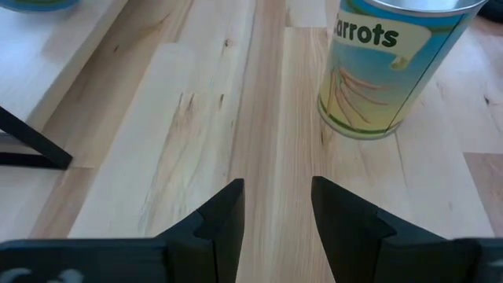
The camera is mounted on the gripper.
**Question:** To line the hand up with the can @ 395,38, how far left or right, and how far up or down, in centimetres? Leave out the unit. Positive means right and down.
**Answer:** (5.9, -6.2)

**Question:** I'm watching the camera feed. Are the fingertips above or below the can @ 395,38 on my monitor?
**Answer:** below

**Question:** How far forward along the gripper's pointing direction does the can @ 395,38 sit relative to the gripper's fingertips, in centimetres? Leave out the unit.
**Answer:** 3.7

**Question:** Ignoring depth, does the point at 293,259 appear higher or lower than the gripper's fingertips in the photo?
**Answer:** lower

